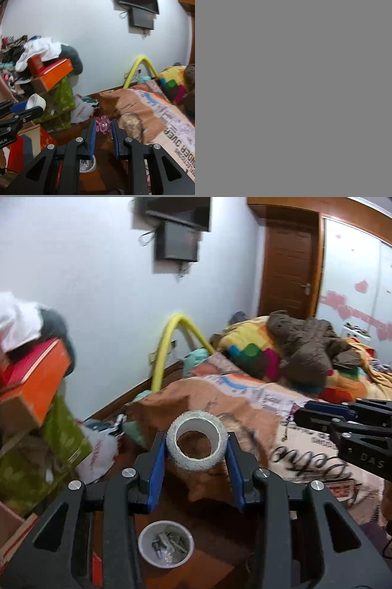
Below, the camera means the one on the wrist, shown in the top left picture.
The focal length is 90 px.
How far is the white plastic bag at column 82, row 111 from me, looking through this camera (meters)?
About 0.99 m.
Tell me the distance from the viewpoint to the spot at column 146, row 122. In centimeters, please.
Looks like 40 cm.
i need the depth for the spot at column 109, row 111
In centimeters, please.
Around 53 cm.
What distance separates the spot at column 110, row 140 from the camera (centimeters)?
Approximately 43 cm.
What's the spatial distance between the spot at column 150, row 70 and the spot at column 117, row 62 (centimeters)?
Roughly 71 cm.
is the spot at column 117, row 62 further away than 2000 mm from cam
No
